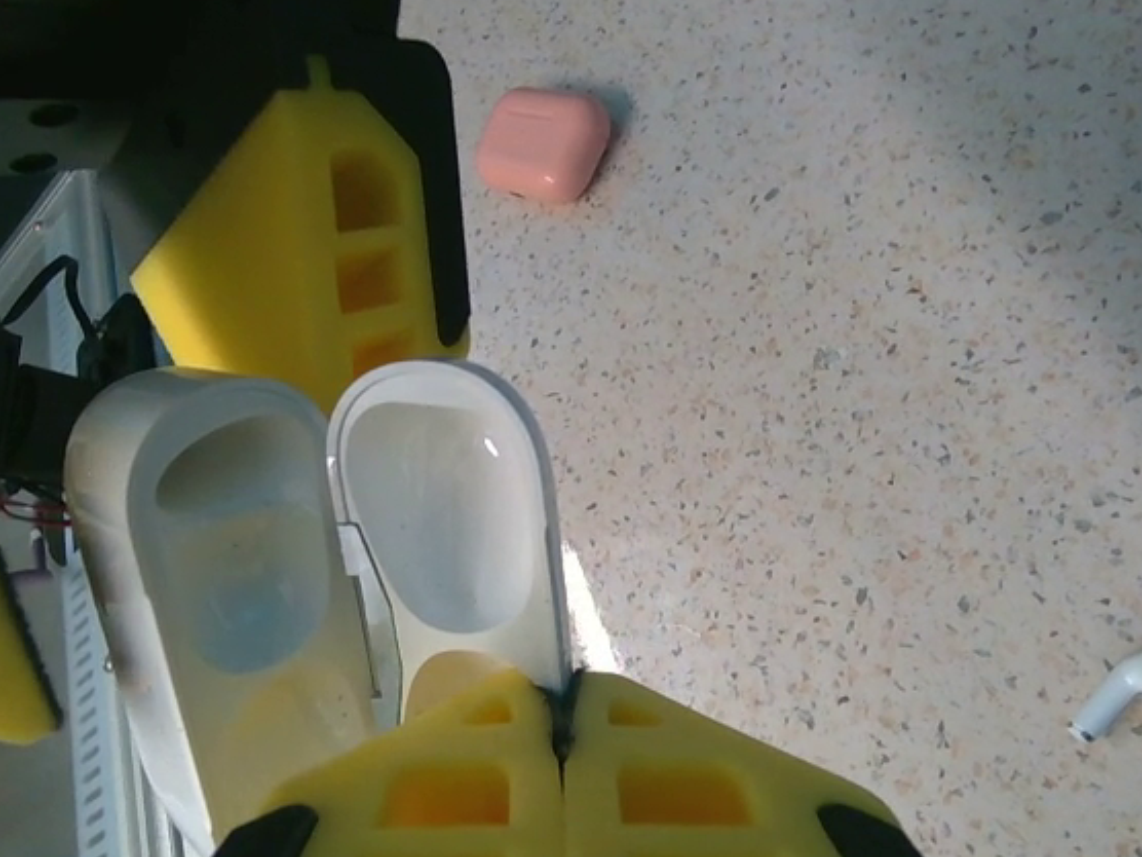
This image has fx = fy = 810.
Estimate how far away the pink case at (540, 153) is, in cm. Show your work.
Actual size ≈ 4.1 cm
Edges: (531, 195), (555, 93)
Size in pixels = √((555 − 531)² + (195 − 93)²) = 105 px
Depth = focal length × actual size / size in pixels = 810 × 4.1 / 105 = 31.6 cm
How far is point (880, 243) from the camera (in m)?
0.249
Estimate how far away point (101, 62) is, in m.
0.107
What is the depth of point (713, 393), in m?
0.270
